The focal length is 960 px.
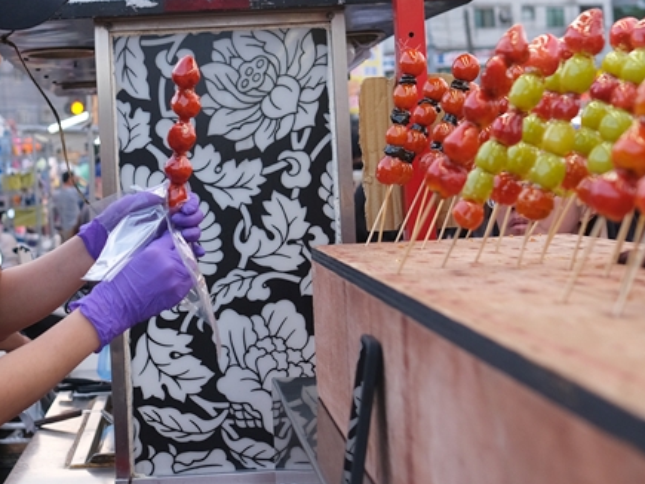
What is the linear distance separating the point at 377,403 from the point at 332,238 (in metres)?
2.09

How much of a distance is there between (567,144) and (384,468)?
2.36ft

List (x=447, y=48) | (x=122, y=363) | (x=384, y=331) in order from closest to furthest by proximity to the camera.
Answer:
(x=384, y=331) < (x=122, y=363) < (x=447, y=48)

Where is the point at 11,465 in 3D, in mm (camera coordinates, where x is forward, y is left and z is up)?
(5184, 1712, -1232)

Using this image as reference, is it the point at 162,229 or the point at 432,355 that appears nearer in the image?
the point at 432,355

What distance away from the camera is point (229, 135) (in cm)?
383

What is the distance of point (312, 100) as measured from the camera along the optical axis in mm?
3854

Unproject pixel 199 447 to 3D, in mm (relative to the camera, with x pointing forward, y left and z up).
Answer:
(3867, 496, -824)

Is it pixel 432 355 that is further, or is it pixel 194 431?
pixel 194 431

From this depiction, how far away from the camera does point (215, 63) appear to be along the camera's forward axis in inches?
150

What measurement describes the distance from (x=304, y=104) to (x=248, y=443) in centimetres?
138

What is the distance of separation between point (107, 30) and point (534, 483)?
3.10m

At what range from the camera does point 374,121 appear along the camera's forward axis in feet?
11.7

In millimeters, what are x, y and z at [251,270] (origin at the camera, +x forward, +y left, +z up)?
(3868, 288, -116)

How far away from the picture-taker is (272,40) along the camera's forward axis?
384 cm

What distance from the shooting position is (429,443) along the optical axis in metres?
1.47

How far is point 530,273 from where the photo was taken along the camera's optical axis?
1815mm

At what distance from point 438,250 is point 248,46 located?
1.71m

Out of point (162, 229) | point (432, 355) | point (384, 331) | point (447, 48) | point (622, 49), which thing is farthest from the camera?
point (447, 48)

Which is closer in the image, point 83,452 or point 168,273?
point 168,273

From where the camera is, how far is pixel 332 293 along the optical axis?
2400 mm

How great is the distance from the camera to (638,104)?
148 centimetres

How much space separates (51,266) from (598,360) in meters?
2.09
